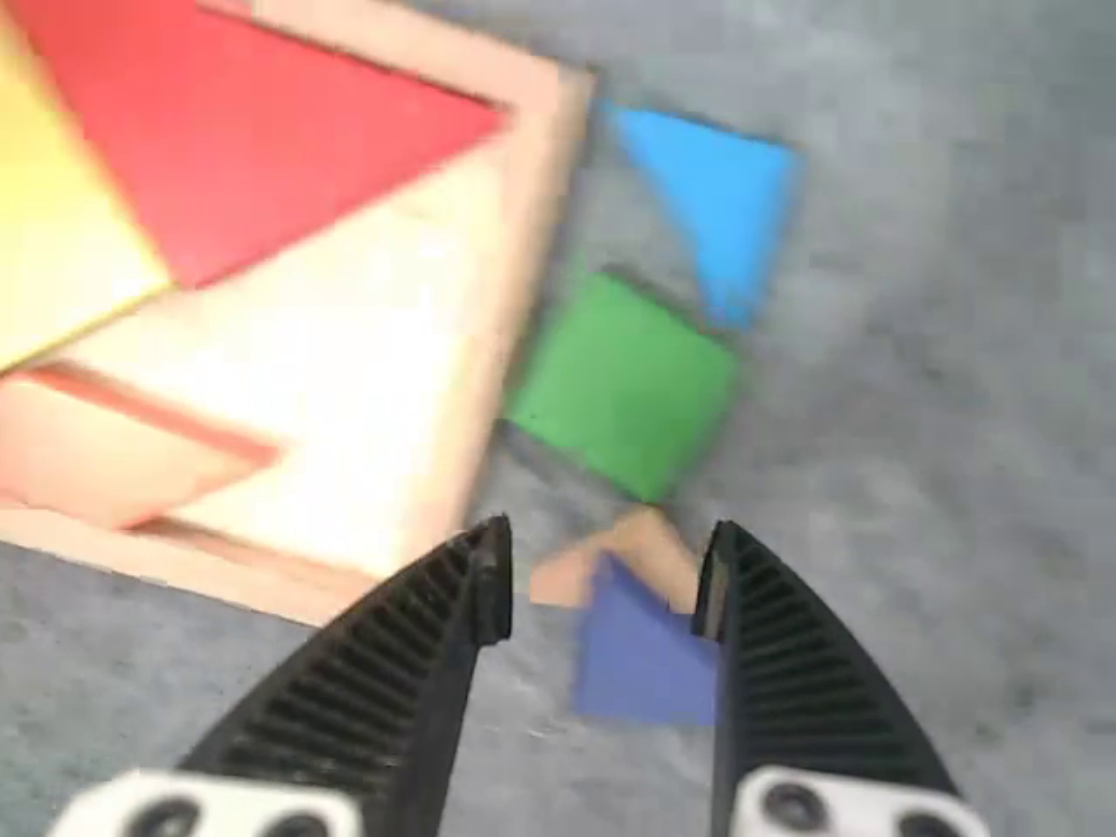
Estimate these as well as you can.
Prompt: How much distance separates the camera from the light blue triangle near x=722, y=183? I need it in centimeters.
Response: 14.8 centimeters.

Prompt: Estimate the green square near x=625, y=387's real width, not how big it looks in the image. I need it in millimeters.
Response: I'd estimate 39 millimeters.

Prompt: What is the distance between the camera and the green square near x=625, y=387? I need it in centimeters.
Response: Roughly 15.8 centimeters.

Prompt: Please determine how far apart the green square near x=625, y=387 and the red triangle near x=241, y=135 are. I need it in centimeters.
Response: Somewhere around 8.4 centimeters.

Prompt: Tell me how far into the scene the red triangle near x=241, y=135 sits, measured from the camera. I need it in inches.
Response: Roughly 5.6 inches from the viewpoint.

